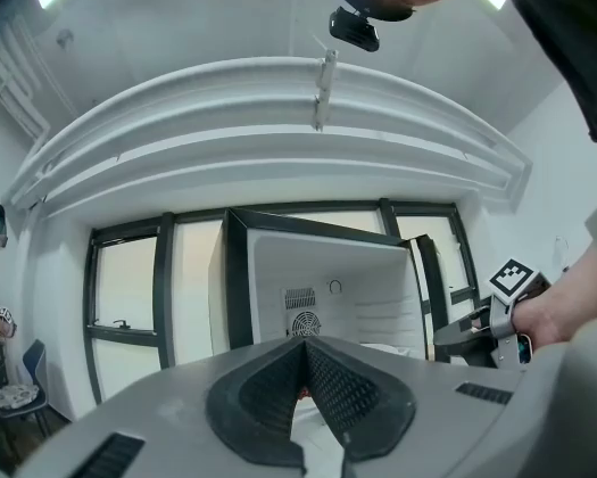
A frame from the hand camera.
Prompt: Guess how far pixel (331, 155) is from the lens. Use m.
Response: 1.063 m

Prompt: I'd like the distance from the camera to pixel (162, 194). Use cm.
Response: 91.2 cm

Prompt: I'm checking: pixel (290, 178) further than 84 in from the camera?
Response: no

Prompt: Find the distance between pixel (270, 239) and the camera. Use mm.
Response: 191 mm

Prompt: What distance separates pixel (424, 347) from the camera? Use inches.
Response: 11.5 in

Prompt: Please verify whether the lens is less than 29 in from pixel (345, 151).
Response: no

